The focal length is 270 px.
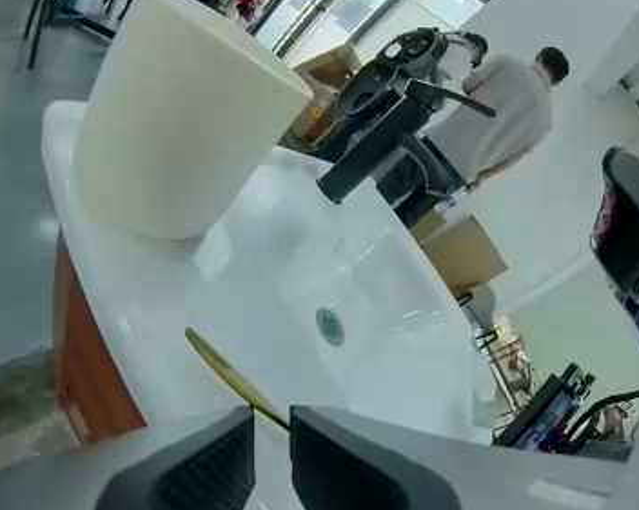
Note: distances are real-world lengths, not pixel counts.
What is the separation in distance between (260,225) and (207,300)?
0.098 m

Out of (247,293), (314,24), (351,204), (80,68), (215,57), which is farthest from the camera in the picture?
(314,24)

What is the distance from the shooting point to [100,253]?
9.6 cm

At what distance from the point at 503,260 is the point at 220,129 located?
9.252 ft

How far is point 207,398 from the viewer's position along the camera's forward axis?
3.90 inches

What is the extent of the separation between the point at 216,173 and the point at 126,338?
0.078 m

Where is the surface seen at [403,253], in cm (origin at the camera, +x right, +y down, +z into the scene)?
(16.0, -0.4, 52.0)

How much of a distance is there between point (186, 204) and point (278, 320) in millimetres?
87

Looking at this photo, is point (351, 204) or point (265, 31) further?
point (265, 31)

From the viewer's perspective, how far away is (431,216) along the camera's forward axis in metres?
2.636

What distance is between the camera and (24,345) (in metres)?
0.314

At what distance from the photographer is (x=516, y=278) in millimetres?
2362

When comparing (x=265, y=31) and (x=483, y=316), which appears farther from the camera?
(x=265, y=31)

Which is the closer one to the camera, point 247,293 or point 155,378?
point 155,378

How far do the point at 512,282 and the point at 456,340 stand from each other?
2.501 m

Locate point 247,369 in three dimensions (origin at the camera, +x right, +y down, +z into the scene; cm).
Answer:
(-3.4, 5.6, 12.4)

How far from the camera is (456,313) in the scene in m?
0.548

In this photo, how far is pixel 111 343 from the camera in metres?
0.087

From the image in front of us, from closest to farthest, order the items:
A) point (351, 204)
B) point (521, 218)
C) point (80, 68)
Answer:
point (351, 204)
point (80, 68)
point (521, 218)

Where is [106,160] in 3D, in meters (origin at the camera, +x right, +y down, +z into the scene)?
(-0.083, -0.040, 0.087)

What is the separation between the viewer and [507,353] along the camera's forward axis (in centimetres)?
239.1

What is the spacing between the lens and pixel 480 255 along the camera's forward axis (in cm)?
240.2

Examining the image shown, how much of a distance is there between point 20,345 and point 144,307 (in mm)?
532
